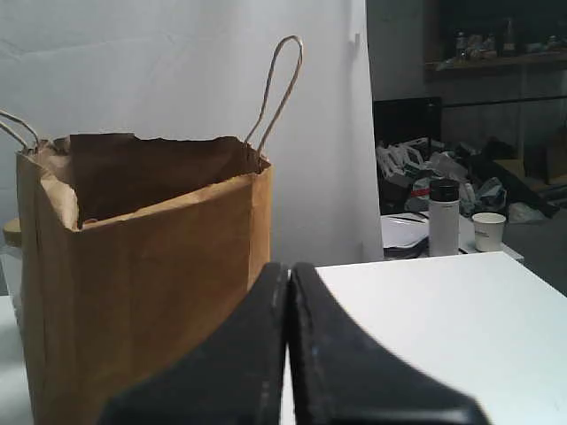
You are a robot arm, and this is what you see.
Question: Depth reading at pixel (x=298, y=329), in millimeters? Leave out the unit.
Answer: 88

Question: Estimate the distance between the camera and pixel (x=154, y=55). In millimeters, please. Leave out the unit.
Answer: 880

Question: How much extra distance from the camera does pixel (x=271, y=147) have compared with pixel (x=506, y=324), in millimeters? Leave out the unit.
Answer: 380

Question: So which is further, pixel (x=332, y=224) or pixel (x=339, y=344)?
Answer: pixel (x=332, y=224)

Question: Tell me how far into the scene pixel (x=474, y=228) sits, measured from the camera. In millimeters, please. Leave out the unit.
Answer: 1123

Question: Quick check: how far is pixel (x=298, y=329) from pixel (x=474, y=228), in millimeters? Leave out the unit.
Answer: 1146

Question: What's the spatial distance between pixel (x=271, y=147) and pixel (x=332, y=224), in millimeters? Leave out the unit.
Answer: 212

